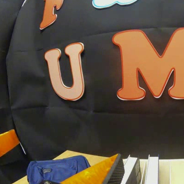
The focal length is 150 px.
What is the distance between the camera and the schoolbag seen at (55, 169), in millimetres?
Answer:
557 millimeters
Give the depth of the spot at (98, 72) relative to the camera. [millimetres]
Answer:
638 millimeters
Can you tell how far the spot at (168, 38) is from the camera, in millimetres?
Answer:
452 millimeters
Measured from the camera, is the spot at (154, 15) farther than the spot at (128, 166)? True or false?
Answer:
true
